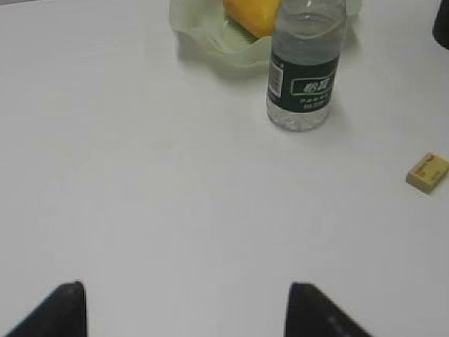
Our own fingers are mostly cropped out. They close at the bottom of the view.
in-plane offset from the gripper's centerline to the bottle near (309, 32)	Right by 10 centimeters, up by 4 centimeters
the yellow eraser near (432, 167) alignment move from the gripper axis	Right by 21 centimeters, down by 7 centimeters
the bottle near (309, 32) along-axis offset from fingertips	33 centimeters
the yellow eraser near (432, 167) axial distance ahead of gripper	31 centimeters
